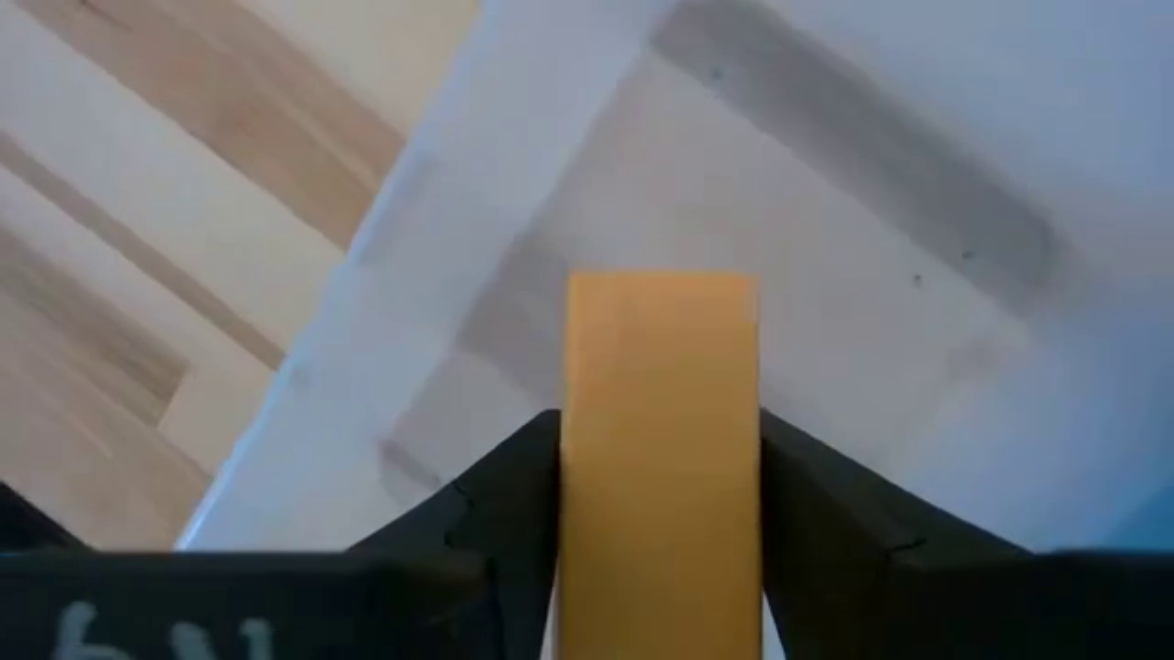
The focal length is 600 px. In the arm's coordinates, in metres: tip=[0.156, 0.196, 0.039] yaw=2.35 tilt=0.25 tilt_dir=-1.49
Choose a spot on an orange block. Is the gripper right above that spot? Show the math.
Orange block: pixel (663, 440)
Going straight down, the gripper lands at: (650, 435)
Offset right in the picture ≈ 0.005 m
Offset up in the picture ≈ 0.008 m
Picture right, in the arm's axes = (cos(yaw), sin(yaw)) = (cos(2.35), sin(2.35)) = (-0.703, 0.711)
Picture up, in the arm's axes = (-sin(yaw), cos(yaw)) = (-0.711, -0.703)
Move = offset right * picture right + offset up * picture up = 0.005 * (-0.703, 0.711) + 0.008 * (-0.711, -0.703) = (-0.009, -0.002) m
Target = tip + move = (0.156, 0.196) + (-0.009, -0.002) = (0.147, 0.194) m
Length of the move = sqrt((-0.009)^2 + (-0.002)^2) = 0.009 m
Lined up (within 0.02 m)? 0.009 < 0.02, so yes
